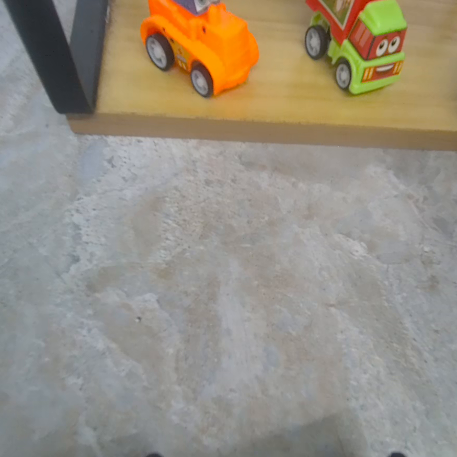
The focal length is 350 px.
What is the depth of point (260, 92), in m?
0.158
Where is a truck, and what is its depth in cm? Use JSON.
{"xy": [358, 26], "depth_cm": 14.9}
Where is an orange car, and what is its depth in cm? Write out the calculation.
Pixel: (194, 35)
Edges: (149, 57), (225, 7)
Size in the image = √((225 − 149)² + (57 − 7)²) = 91 px
True size ≈ 3.7 cm
Distance from the camera = focal length × true size ÷ size in the image = 350 × 3.7 ÷ 91 = 14.2 cm
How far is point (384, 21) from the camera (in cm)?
14.6
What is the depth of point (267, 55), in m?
0.169
